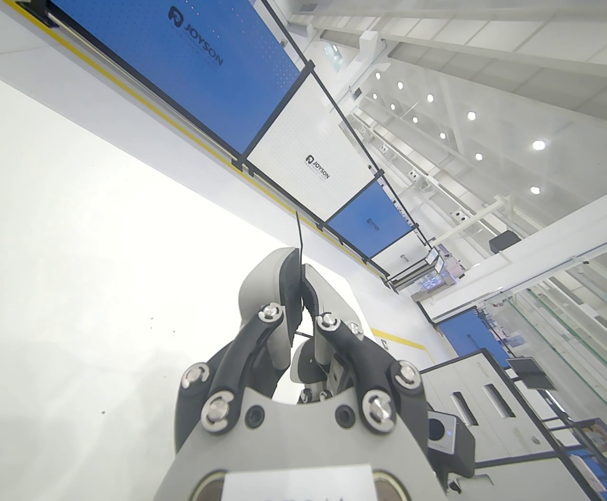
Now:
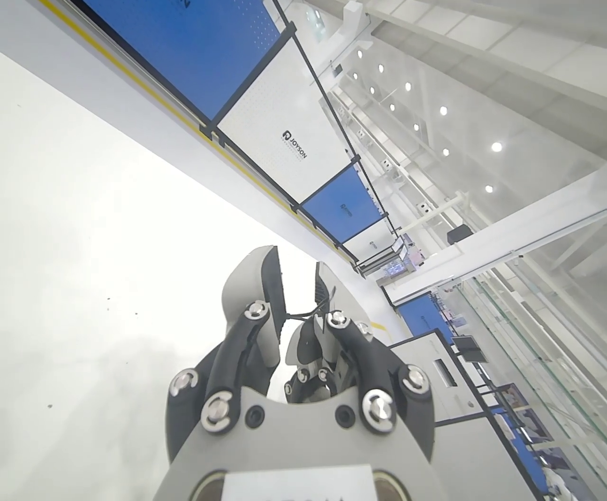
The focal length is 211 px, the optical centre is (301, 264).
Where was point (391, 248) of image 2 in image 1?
[425, 261]
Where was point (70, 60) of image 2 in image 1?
[125, 117]
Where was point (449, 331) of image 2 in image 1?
[504, 352]
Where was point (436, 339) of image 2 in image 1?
[484, 360]
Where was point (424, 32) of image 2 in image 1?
[442, 45]
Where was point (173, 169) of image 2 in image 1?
[207, 201]
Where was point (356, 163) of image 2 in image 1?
[380, 177]
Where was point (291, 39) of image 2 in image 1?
[310, 74]
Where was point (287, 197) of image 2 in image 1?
[312, 216]
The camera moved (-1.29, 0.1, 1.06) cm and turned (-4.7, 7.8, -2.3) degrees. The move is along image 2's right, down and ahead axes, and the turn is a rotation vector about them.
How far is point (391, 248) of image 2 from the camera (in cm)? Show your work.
In image 1: (425, 261)
Lens distortion: small
With the camera's turn undone = (425, 261) rotated by (4.7, -7.8, 2.3) degrees = (390, 249)
Disparity in x = 390 − 391 = -1 px, too small to triangulate
Estimated depth ≈ 341.5 cm
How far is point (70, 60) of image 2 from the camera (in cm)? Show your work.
In image 1: (125, 117)
Lens distortion: too large to triangulate
Estimated depth ≈ 111.9 cm
